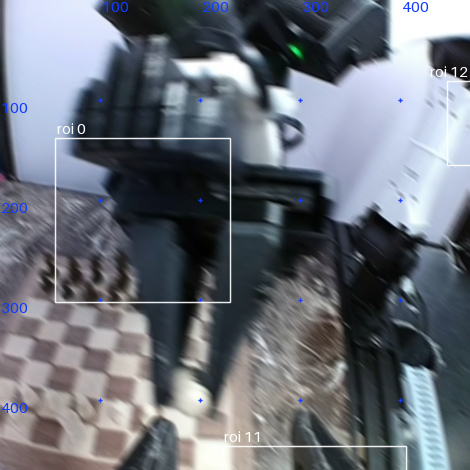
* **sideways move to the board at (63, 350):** 17.8 cm to the left
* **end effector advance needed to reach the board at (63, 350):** 19.8 cm
